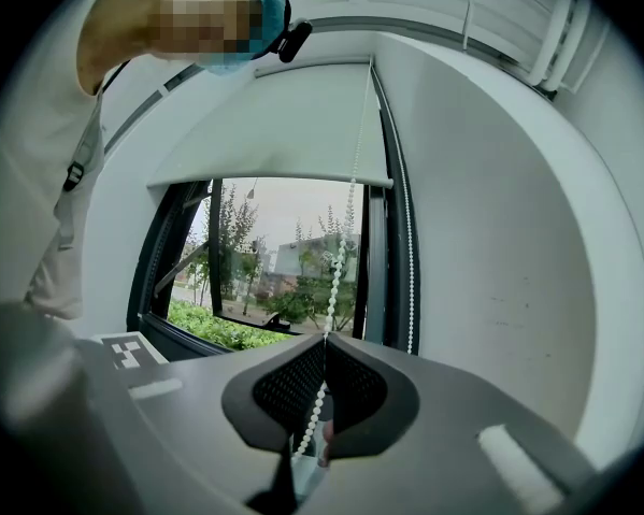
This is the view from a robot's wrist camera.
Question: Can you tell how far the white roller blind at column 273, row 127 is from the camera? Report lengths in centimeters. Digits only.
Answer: 38.6

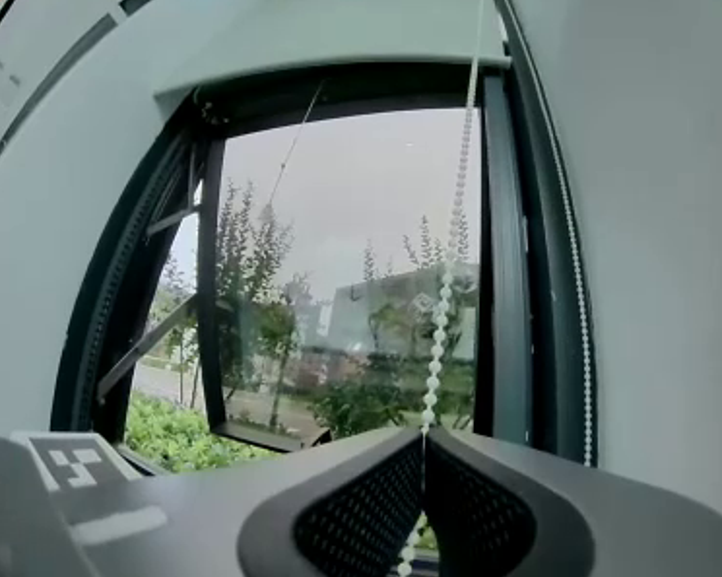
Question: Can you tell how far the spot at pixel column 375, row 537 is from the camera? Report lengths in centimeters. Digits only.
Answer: 6.9

